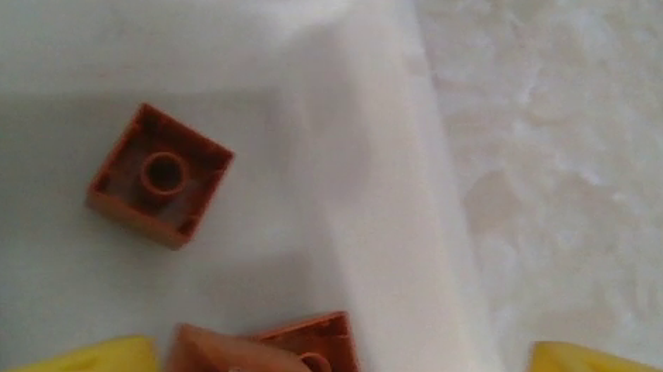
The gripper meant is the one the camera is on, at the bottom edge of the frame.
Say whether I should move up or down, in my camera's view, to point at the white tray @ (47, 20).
up

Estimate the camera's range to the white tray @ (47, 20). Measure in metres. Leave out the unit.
0.132

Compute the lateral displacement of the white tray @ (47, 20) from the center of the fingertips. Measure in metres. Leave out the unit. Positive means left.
0.071

